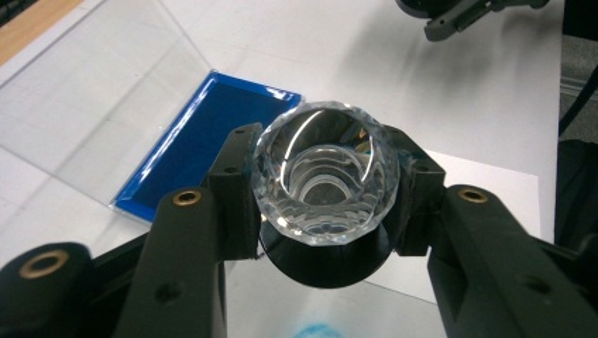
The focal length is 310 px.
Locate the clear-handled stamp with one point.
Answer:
[323,180]

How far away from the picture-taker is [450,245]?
75 millimetres

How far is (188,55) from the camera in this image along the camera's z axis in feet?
0.97

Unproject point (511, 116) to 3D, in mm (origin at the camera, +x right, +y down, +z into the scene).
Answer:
(167, -42, 239)

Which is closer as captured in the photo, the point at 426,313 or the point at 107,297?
the point at 107,297

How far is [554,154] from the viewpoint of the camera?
22.0 cm

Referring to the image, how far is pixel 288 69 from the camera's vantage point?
280 mm

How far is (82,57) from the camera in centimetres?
19.5

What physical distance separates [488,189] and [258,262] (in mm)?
163

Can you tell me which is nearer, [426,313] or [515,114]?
[426,313]

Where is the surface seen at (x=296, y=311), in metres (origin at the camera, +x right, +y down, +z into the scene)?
(-0.001, 0.083, 0.178)

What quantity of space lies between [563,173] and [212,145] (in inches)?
12.00

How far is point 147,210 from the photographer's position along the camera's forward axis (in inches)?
7.89

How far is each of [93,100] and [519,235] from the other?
0.26m

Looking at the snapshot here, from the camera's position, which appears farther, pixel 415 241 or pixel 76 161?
pixel 76 161

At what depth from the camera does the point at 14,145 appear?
17.8 centimetres

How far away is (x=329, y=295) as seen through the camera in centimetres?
18.2

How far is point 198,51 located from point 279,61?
0.08 m
